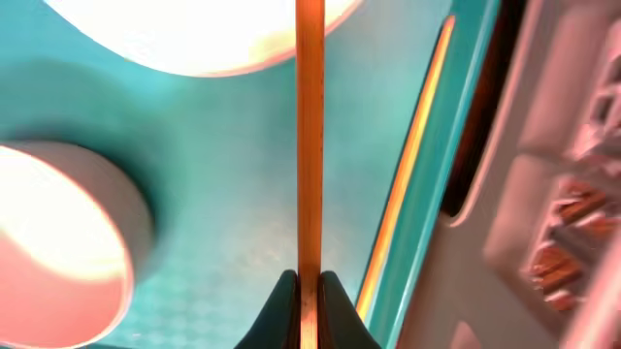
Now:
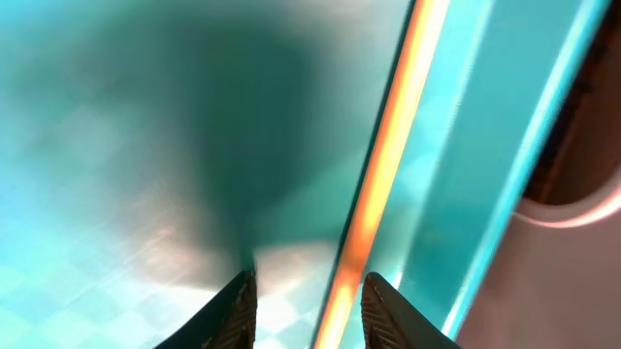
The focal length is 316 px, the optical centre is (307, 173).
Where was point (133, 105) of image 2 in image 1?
[265, 172]
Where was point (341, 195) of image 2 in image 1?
[354, 210]
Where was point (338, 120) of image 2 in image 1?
[351, 177]
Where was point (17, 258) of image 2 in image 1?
[212, 235]
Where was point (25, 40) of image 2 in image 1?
[228, 149]
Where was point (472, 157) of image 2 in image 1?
[416, 194]
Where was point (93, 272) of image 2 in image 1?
[241, 243]
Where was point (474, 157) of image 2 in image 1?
[417, 194]
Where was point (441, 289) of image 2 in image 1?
[406, 259]
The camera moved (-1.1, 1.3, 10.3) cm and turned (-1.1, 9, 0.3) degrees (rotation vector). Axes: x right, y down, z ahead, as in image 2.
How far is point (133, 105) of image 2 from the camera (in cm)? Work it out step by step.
In image 1: (265, 172)
Lens distortion: small
Without the rotation = (265, 172) rotated by (1.1, -9, -0.3) degrees = (213, 166)
Disparity in x = 213 - 133 = 80 px
Pixels from centre = 213 - 307 = -94 px
Depth = (focal length * move right - pixels from centre * move ahead) / disparity = (316 * (-1.1) - (-94) * 10.3) / 80 = (-347.6 - (-968.2)) / 80 = 620.6 / 80 = 7.8 cm
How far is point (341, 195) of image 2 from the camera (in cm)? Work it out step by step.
In image 1: (354, 210)
Lens distortion: small
Without the rotation = (354, 210) rotated by (1.1, -9, -0.3) degrees = (304, 203)
Disparity in x = 304 - 341 = -37 px
Pixels from centre = 304 - 307 = -3 px
Depth = (focal length * move right - pixels from centre * move ahead) / disparity = (316 * (-1.1) - (-3) * 10.3) / (-37) = (-347.6 - (-30.9)) / (-37) = -316.7 / (-37) = 8.6 cm
